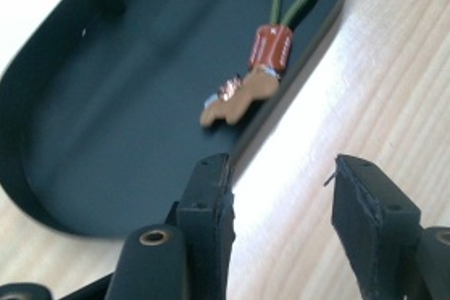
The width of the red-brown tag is 1.0 in.
